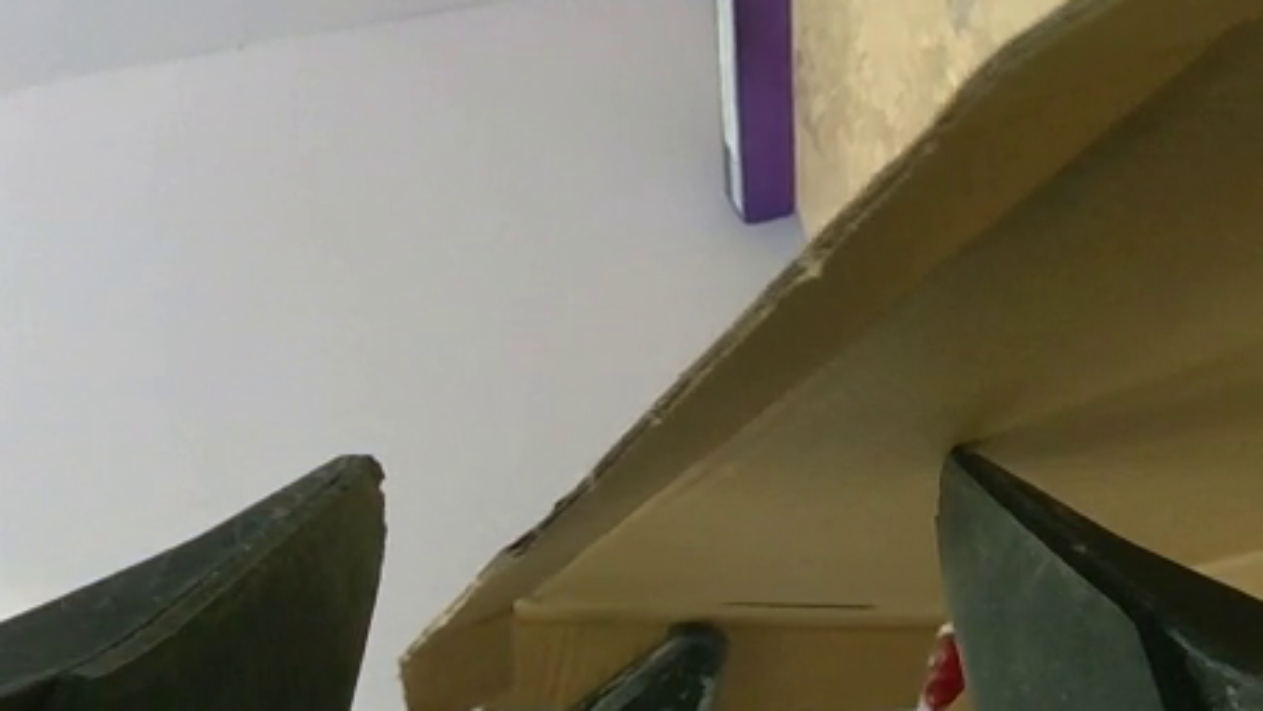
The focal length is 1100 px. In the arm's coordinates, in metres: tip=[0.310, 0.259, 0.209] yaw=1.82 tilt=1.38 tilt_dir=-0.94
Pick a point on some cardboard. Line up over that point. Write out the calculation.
Cardboard: at (1197, 263)
Spot straight below the gripper: (805, 450)
Gap right in the picture: about -0.002 m
Gap up in the picture: about 0.043 m
Picture right, in the arm's axes = (cos(yaw), sin(yaw)) = (cos(1.82), sin(1.82)) = (-0.247, 0.969)
Picture up, in the arm's axes = (-sin(yaw), cos(yaw)) = (-0.969, -0.247)
Move = gap right * picture right + gap up * picture up = -0.002 * (-0.247, 0.969) + 0.043 * (-0.969, -0.247) = (-0.041, -0.013) m
Target = tip + move = (0.310, 0.259) + (-0.041, -0.013) = (0.269, 0.246) m
Distance to move = sqrt((-0.041)^2 + (-0.013)^2) = 0.043 m
Lined up to begin with (within 0.02 m)? 0.043 >= 0.02, so no
